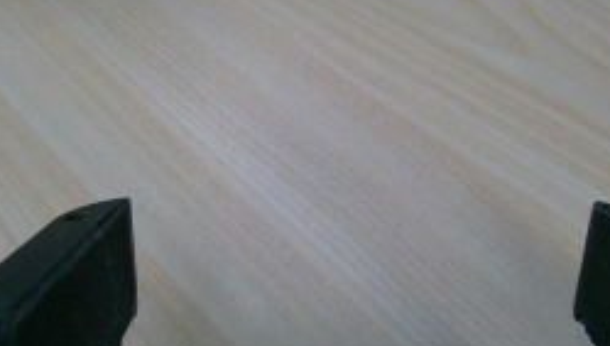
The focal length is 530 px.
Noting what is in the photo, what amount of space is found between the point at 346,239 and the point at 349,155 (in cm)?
2.6

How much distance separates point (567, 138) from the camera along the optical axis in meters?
0.16

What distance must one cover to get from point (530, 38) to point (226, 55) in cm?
10.1

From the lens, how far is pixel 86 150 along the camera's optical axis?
0.15m

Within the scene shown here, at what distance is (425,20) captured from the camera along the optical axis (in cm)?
18.3

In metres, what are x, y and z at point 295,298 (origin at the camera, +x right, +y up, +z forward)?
(-0.002, -0.030, 0.129)

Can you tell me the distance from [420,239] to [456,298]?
0.057 ft

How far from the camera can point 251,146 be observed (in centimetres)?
15.3

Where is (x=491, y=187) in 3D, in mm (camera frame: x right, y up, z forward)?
(51, -4, 146)

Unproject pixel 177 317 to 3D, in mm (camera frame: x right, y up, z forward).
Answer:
(-30, -34, 125)

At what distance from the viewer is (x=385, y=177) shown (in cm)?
14.8

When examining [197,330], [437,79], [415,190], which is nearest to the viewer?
[197,330]

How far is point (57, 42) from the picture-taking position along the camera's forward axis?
17.3 centimetres

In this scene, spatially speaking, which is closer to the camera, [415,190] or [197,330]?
[197,330]

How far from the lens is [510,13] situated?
0.609ft

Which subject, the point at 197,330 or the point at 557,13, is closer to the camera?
the point at 197,330

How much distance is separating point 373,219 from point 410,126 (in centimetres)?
3.4

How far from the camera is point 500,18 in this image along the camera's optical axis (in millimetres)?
184

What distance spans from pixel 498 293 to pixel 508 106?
0.06 metres

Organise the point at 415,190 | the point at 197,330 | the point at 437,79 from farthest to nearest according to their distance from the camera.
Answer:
the point at 437,79, the point at 415,190, the point at 197,330

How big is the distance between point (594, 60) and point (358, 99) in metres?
0.08

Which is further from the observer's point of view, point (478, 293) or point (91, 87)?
point (91, 87)

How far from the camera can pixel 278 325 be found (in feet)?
0.41
